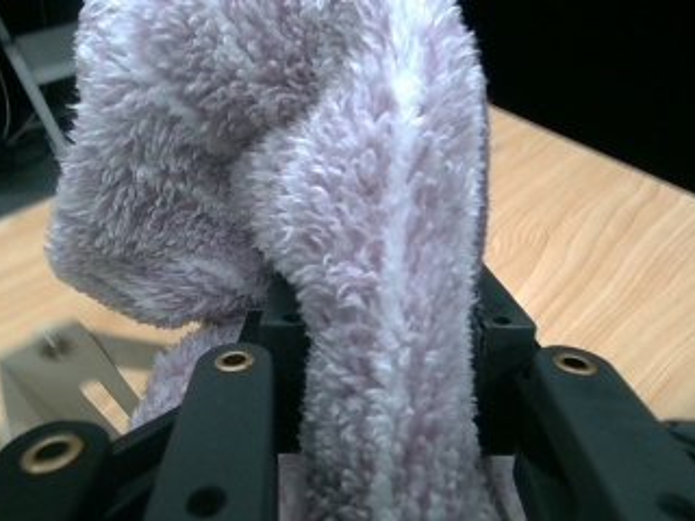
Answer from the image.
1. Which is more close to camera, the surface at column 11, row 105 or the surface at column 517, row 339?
the surface at column 517, row 339
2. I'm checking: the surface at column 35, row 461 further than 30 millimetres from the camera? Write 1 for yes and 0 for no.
1
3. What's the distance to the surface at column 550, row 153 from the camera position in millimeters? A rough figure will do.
462 millimetres
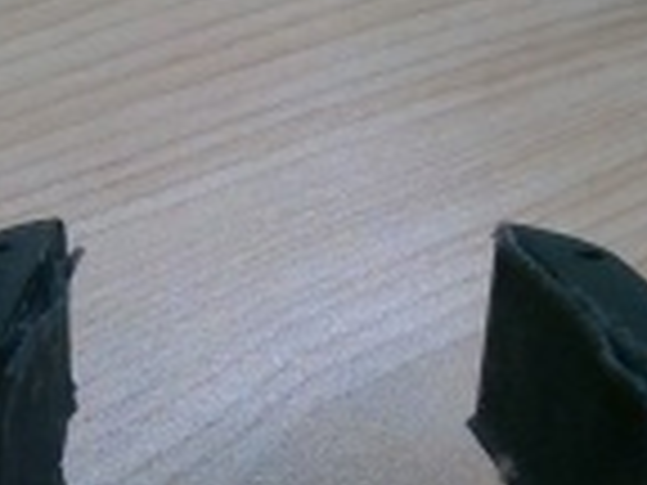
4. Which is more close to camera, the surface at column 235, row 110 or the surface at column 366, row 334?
the surface at column 366, row 334
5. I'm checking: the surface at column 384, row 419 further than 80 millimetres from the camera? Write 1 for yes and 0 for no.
1
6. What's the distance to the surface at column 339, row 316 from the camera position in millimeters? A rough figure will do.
148 millimetres
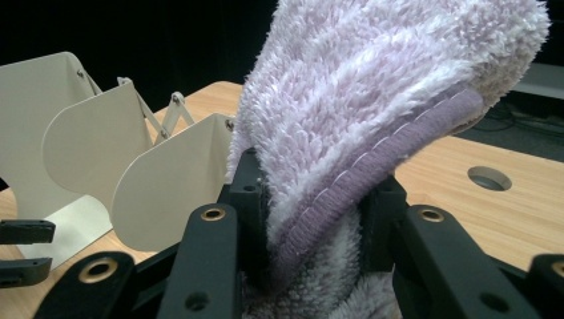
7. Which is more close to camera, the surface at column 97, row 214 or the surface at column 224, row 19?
the surface at column 97, row 214
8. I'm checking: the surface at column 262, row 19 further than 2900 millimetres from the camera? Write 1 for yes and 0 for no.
0
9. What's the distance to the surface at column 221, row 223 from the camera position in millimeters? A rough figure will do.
68 millimetres
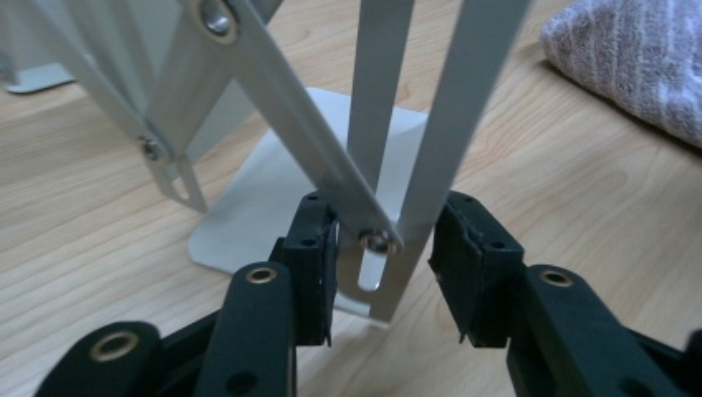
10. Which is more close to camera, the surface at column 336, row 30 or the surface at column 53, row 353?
the surface at column 53, row 353
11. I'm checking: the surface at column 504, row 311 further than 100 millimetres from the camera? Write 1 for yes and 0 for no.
0
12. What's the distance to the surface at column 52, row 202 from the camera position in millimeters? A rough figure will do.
152 millimetres
